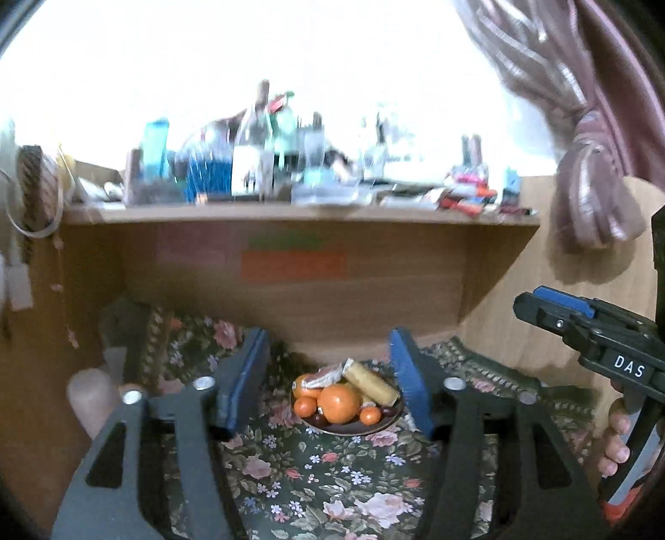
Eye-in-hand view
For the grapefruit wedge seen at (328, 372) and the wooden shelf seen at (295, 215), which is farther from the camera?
The grapefruit wedge is more distant.

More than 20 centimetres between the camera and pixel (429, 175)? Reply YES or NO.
YES

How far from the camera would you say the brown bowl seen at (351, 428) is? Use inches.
It's roughly 13.9 inches from the lens.

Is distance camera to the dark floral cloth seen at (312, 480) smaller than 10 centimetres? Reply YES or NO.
NO

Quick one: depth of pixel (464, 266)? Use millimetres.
Close to 599 millimetres.

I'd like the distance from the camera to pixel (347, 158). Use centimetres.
It's about 43.4 centimetres away.

